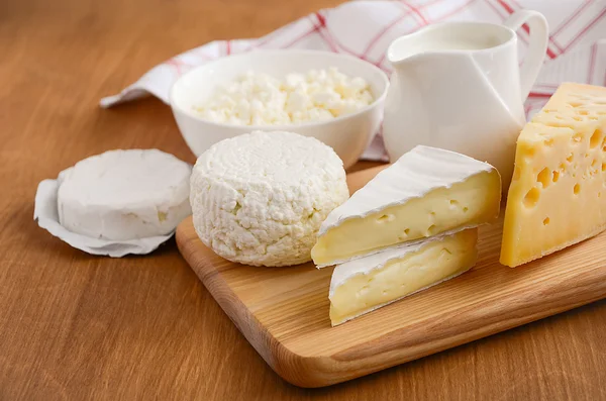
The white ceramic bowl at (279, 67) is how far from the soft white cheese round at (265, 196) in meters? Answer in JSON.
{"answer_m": 0.215}
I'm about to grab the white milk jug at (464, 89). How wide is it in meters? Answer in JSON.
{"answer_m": 0.095}
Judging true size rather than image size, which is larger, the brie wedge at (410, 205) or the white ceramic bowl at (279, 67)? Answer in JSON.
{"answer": "white ceramic bowl"}
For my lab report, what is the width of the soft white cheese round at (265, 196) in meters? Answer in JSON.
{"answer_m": 0.084}
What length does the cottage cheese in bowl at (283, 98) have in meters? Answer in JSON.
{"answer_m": 0.136}
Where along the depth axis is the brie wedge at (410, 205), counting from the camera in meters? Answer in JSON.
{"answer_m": 0.626}
